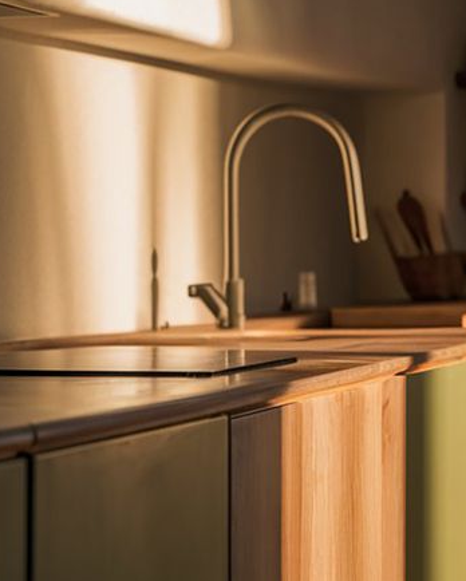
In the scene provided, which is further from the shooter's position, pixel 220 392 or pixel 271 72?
pixel 271 72

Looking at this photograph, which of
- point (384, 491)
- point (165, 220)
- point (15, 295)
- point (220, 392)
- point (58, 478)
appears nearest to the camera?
point (58, 478)

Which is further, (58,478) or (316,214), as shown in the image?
(316,214)

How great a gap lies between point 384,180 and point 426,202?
12cm

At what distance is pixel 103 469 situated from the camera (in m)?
1.71

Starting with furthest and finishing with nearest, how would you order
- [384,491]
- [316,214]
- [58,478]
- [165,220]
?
[316,214] → [165,220] → [384,491] → [58,478]

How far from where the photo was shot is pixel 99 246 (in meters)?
3.49

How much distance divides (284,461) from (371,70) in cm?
225

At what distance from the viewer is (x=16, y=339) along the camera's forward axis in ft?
10.3

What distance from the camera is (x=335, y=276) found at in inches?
188

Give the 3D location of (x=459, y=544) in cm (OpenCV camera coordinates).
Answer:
(34, 37, 295)

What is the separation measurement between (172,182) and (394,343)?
37.6 inches

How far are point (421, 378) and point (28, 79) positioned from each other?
88 cm

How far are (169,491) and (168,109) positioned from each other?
2.04m

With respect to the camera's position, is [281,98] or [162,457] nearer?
[162,457]

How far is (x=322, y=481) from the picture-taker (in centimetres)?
232

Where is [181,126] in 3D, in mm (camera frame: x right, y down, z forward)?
(-100, -319, 3903)

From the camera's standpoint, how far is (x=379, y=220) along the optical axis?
4.87 meters

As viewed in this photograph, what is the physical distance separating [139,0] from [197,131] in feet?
2.94

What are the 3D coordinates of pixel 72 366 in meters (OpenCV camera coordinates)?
(-0.20, 0.09, 2.48)

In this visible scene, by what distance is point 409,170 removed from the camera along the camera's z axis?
4957 millimetres

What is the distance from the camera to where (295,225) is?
4.53m

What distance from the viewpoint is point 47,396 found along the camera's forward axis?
1914mm
